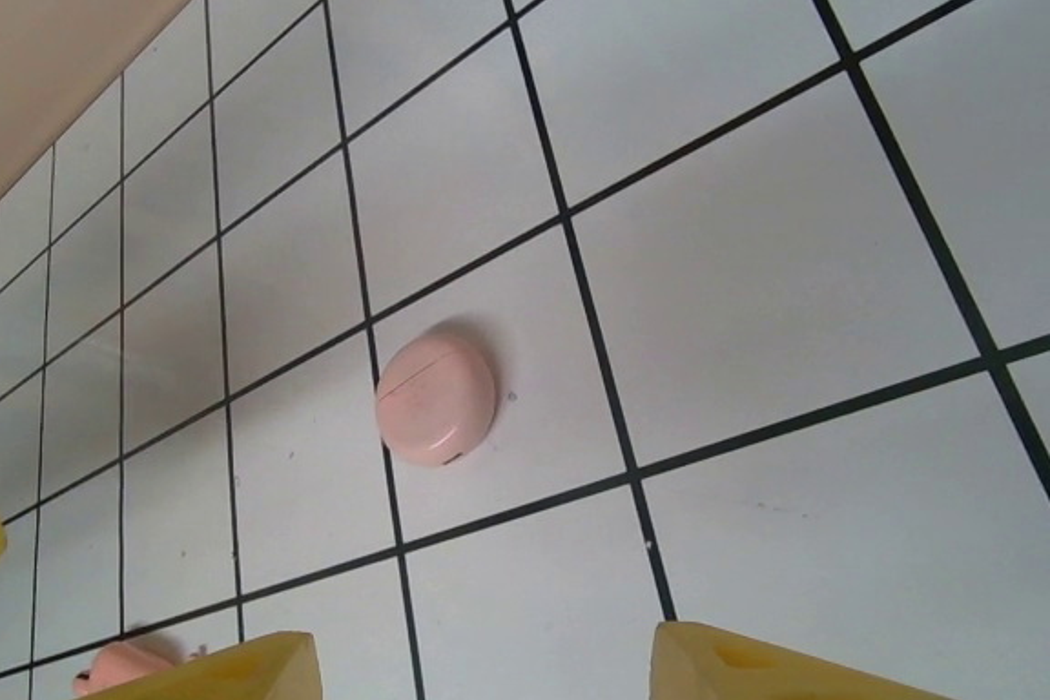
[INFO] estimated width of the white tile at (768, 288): 9.4 centimeters
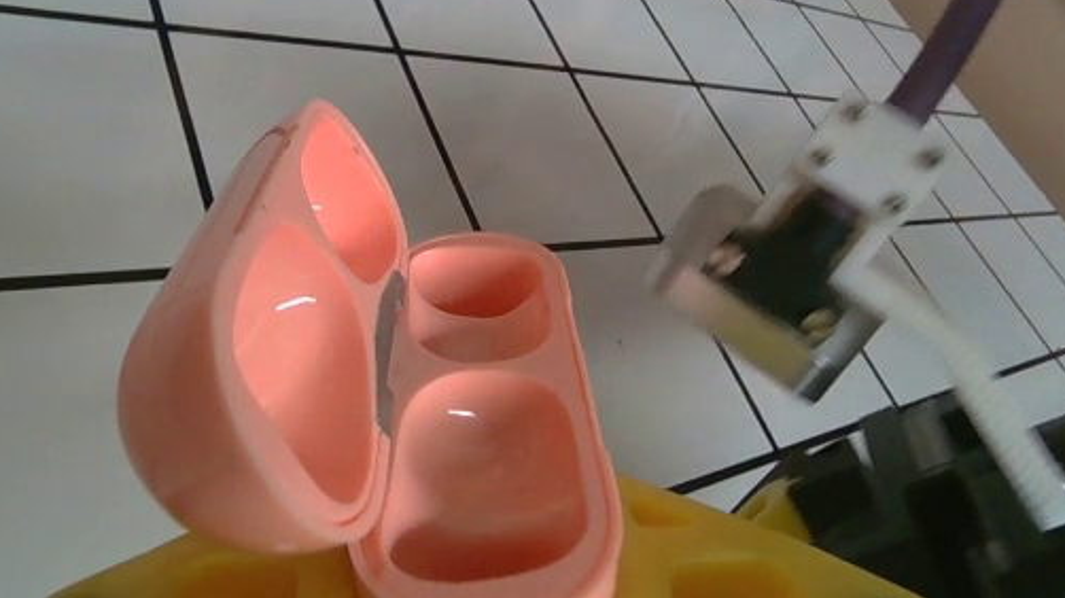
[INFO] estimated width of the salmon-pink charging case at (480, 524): 4.2 centimeters
